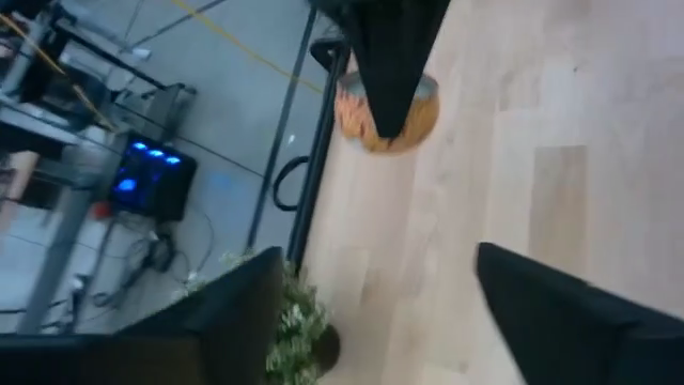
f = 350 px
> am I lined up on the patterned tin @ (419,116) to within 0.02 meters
no
